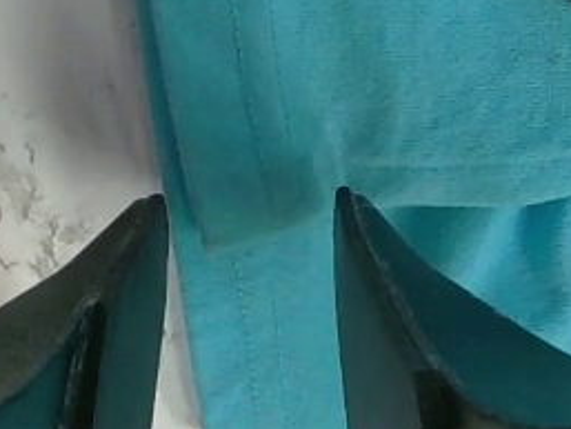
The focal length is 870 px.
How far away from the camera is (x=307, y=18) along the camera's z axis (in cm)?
14.1

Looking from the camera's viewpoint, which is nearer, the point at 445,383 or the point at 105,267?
the point at 445,383

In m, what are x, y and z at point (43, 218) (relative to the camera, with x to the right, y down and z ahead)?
(-0.046, 0.001, 0.164)

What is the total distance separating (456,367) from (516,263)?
0.093 meters

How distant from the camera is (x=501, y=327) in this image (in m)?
0.092

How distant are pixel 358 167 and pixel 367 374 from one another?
0.059 m

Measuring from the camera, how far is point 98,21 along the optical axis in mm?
141

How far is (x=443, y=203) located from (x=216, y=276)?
4.7 centimetres

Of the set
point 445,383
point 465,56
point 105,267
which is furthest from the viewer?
point 465,56

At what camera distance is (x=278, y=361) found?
190mm

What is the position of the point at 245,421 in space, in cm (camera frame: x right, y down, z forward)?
(-0.9, 4.5, 19.9)

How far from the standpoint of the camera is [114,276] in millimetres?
106

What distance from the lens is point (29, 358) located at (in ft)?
0.269

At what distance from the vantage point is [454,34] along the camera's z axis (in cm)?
14.2

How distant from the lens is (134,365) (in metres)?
0.111

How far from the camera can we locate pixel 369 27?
0.466 ft

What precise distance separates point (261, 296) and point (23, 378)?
0.343ft

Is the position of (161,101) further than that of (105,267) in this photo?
Yes

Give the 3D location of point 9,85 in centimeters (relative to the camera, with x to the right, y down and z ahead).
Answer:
(-4.8, -2.2, 14.7)

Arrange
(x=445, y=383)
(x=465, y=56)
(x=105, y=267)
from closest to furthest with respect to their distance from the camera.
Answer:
1. (x=445, y=383)
2. (x=105, y=267)
3. (x=465, y=56)

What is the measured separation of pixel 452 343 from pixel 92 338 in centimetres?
3.6

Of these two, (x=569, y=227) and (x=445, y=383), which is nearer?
(x=445, y=383)

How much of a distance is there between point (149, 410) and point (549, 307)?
84mm
